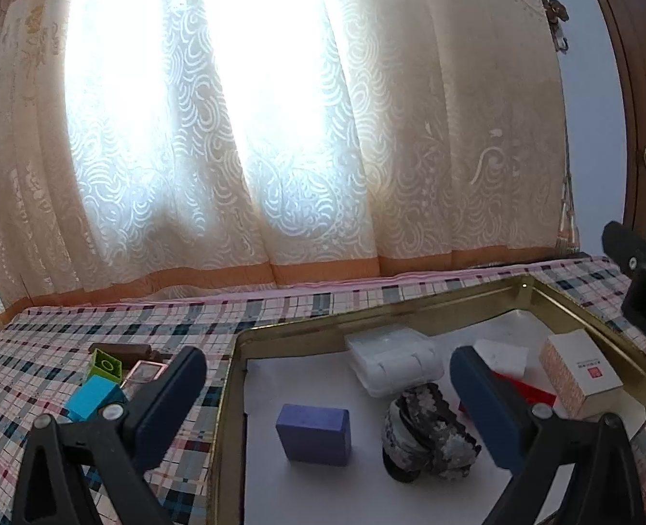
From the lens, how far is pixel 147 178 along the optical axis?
1.215ft

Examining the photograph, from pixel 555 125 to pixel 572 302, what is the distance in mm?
281

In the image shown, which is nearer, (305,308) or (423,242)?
(305,308)

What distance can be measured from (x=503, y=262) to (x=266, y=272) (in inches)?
13.91

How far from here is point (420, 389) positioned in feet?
0.550

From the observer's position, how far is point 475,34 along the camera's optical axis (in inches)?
9.73

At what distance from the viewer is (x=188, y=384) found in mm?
88

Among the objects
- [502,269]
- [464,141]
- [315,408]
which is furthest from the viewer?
[502,269]

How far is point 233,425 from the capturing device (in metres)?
0.162

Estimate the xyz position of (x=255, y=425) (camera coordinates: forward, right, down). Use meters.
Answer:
(0.185, -0.049, 0.117)

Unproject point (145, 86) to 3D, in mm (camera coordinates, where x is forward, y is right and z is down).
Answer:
(299, -245, -244)

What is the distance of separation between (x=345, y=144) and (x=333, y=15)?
17.7 centimetres

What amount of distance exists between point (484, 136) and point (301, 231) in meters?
0.268

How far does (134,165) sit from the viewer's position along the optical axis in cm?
35.5

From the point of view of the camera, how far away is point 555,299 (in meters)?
0.213

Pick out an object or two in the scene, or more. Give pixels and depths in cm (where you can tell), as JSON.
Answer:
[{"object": "purple block", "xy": [314, 434], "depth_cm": 14.1}, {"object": "clear white case", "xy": [393, 359]}, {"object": "pink box", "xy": [142, 370], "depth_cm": 23.0}, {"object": "blue block", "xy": [94, 397], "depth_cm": 13.5}, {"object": "gold tray", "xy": [234, 368], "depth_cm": 19.5}, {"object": "white box", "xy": [578, 370]}]

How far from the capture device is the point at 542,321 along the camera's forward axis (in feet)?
0.756

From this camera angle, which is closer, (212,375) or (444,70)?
(212,375)
